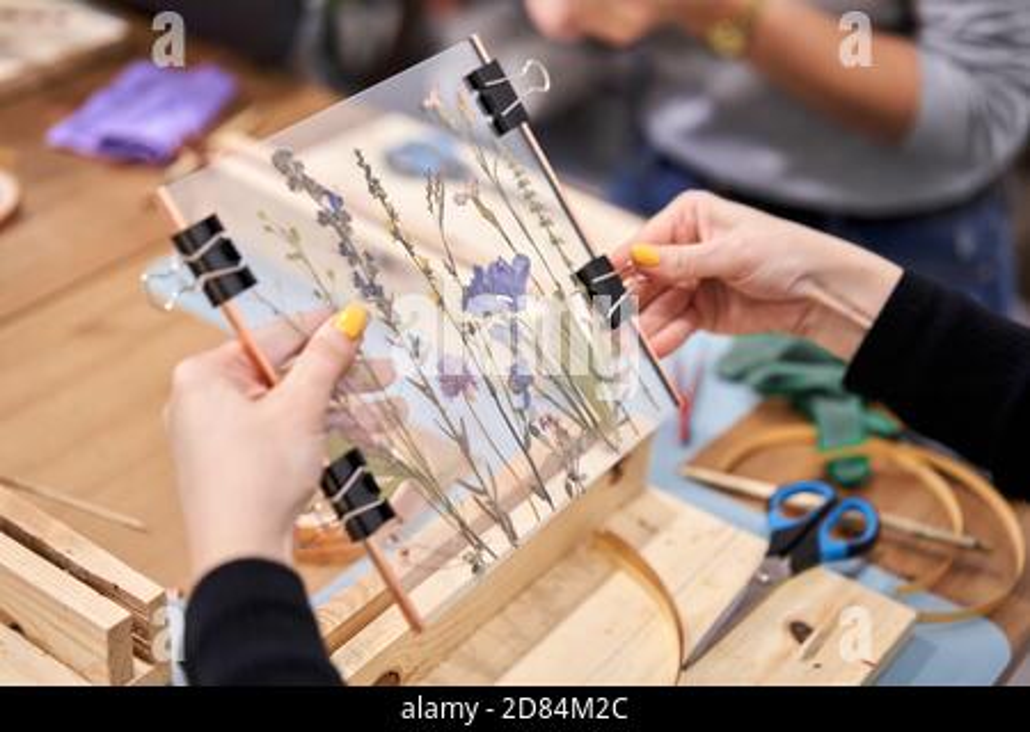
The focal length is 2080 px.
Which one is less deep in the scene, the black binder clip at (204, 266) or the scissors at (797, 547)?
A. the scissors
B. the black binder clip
B
